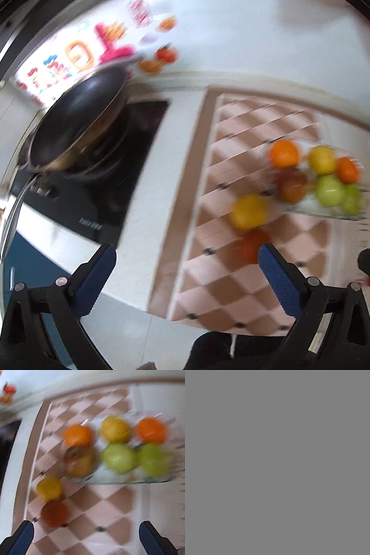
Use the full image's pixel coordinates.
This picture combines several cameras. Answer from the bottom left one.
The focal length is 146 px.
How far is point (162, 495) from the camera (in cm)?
24.5
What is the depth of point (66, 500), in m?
0.318
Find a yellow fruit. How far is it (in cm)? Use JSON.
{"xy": [49, 488], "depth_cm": 28.6}
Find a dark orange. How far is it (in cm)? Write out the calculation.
Pixel: (54, 513)
Edge pixels: (43, 523), (65, 504)
Apparent size = sqrt((65 - 43)^2 + (523 - 504)^2) = 29 px
Real size ≈ 5.7 cm
Distance = focal length * real size / apparent size = 146 * 5.7 / 29 = 28.7 cm
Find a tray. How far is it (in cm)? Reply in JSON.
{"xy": [122, 479], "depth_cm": 26.0}
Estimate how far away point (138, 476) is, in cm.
25.6
